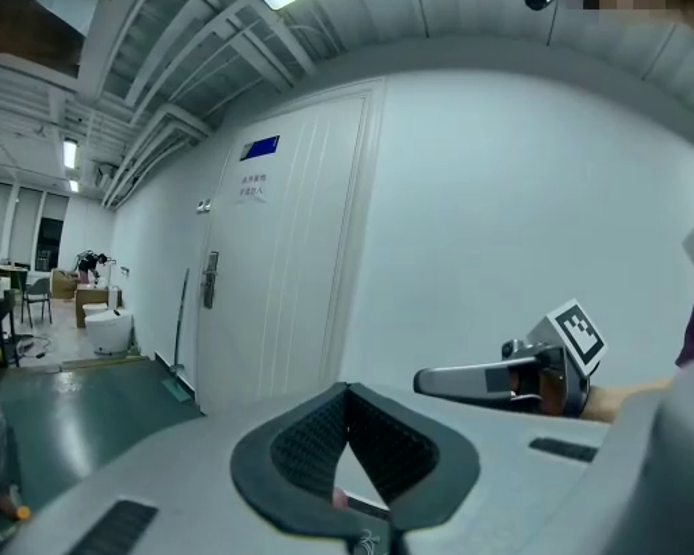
What is the depth value of pixel <476, 332>?
A: 40.9 centimetres B: 27.2 centimetres C: 61.3 centimetres
-> C
what depth is pixel <367, 257> at
A: 155.4 centimetres B: 78.4 centimetres
-> B
Report the depth value at pixel <219, 244>.
A: 111.5 centimetres B: 63.2 centimetres
-> A
Does pixel <230, 207> appear closer to the camera than pixel <171, 375> in this picture?
A: Yes B: No
-> A
